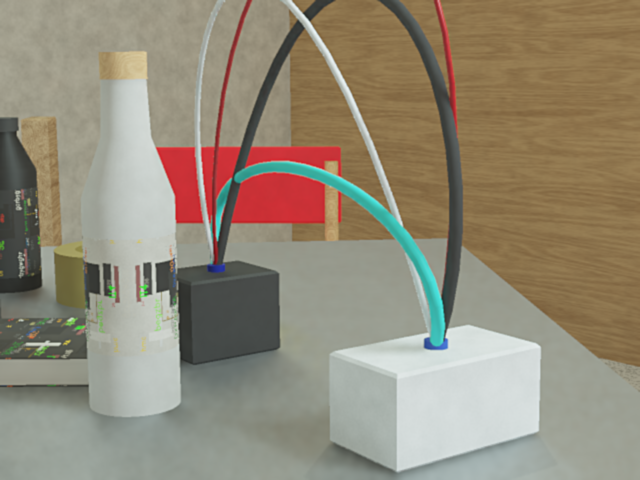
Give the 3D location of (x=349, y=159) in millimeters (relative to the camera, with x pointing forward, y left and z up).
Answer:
(4679, -125, 342)

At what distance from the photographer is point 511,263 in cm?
407.5

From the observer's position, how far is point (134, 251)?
2.264 feet

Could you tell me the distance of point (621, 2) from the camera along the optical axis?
3601mm

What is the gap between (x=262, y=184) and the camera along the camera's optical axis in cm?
233.5

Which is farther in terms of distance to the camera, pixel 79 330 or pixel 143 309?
pixel 79 330

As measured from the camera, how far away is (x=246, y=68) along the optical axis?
4750 mm

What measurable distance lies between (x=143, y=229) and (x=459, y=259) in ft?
0.668

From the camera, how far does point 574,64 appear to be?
376.7 cm

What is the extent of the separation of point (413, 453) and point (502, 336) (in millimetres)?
108

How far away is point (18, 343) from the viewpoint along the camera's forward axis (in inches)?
31.91

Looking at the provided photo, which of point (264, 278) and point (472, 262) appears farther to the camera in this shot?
point (472, 262)

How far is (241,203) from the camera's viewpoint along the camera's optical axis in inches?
92.33

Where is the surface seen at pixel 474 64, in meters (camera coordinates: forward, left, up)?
(4.101, -0.576, 0.654)

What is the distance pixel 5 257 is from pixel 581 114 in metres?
2.977

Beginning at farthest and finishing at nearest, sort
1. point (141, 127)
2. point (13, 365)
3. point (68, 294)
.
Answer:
1. point (68, 294)
2. point (13, 365)
3. point (141, 127)

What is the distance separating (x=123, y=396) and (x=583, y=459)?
0.288 meters
